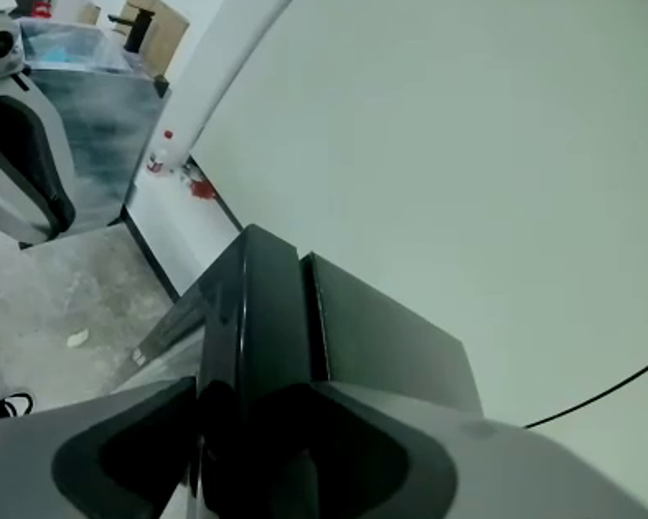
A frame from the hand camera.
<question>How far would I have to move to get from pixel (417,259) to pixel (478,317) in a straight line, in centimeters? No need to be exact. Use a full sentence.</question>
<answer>As the crow flies, pixel (417,259) to pixel (478,317) is 27 cm.</answer>
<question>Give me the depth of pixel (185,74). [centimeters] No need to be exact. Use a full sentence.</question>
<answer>Judging by eye, pixel (185,74) is 66 cm from the camera.</answer>
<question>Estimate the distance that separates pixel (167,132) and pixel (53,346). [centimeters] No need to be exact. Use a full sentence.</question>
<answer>The direct distance between pixel (167,132) and pixel (53,346) works out to 99 cm.</answer>
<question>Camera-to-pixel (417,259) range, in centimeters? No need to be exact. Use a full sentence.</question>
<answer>From the lens, pixel (417,259) is about 80 cm away.</answer>
